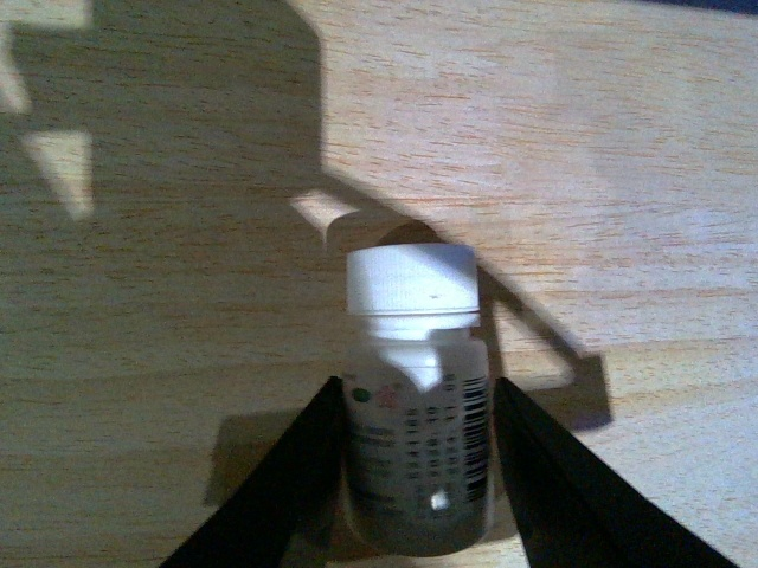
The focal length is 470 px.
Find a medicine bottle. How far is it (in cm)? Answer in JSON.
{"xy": [417, 385], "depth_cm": 8.3}
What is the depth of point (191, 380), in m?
0.10
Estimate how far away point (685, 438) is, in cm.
12.4
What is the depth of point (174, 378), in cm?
10.4
